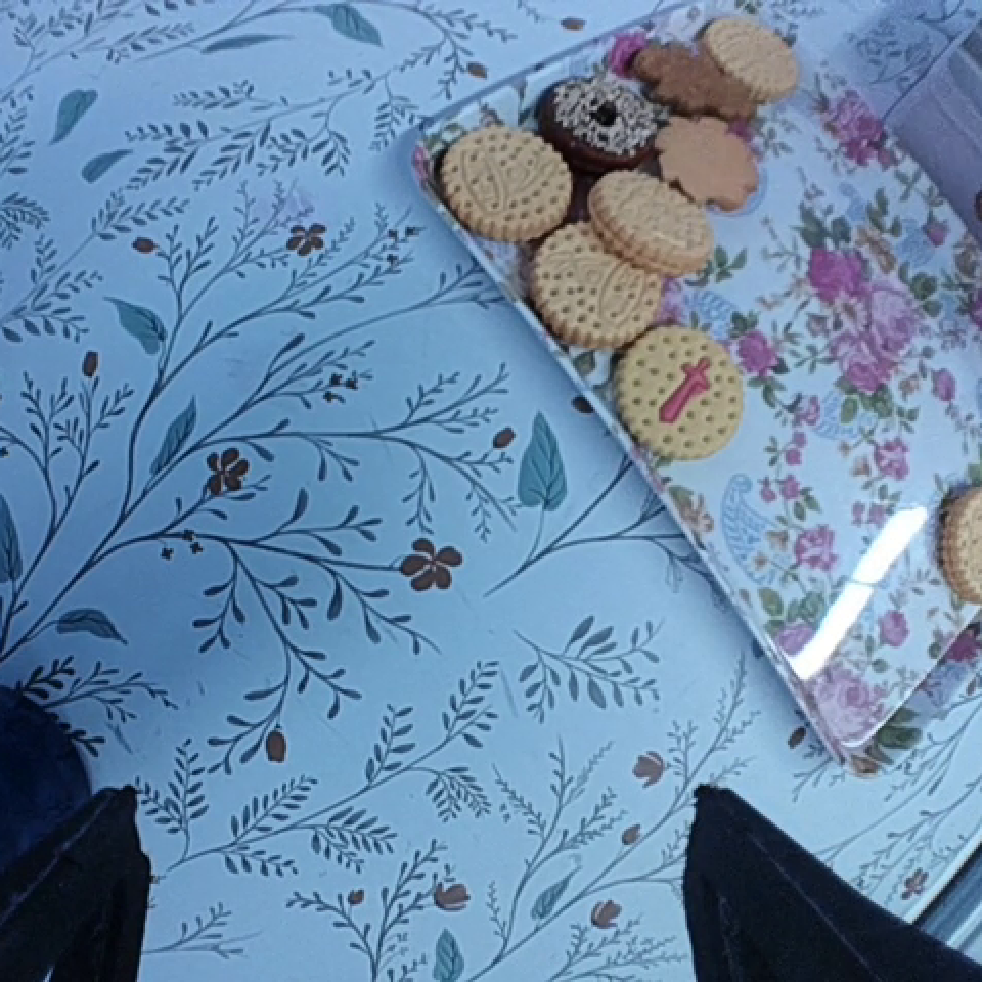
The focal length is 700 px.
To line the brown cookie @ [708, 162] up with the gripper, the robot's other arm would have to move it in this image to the left.
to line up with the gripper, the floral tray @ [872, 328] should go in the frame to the left.
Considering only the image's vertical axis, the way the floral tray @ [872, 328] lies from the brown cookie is down.
